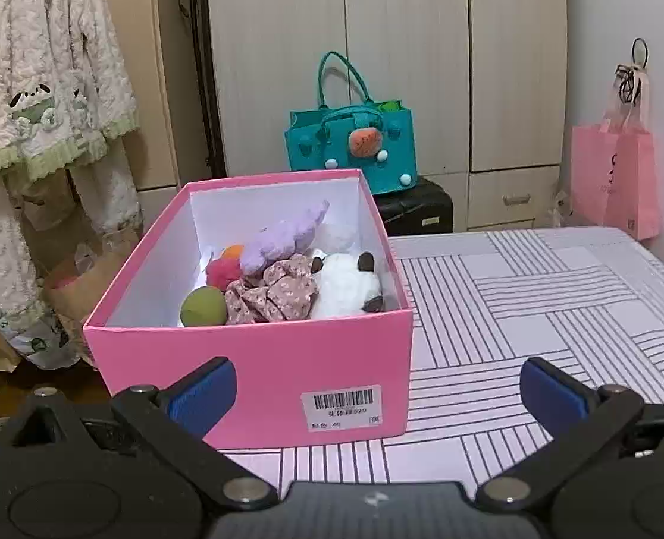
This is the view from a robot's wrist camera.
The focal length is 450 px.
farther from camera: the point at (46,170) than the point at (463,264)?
Yes.
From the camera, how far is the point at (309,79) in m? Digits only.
1.047
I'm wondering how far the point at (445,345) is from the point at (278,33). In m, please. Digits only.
0.918
